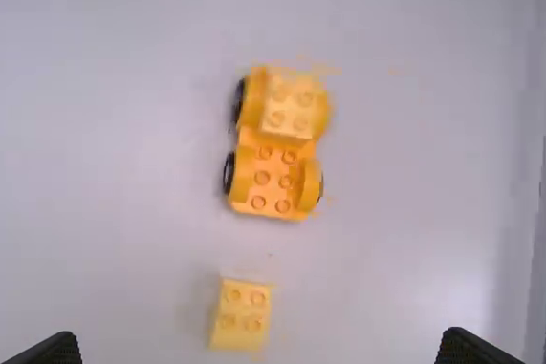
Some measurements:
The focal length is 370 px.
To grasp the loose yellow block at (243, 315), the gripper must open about 3.7cm.
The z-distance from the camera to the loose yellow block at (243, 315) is 23.1cm.
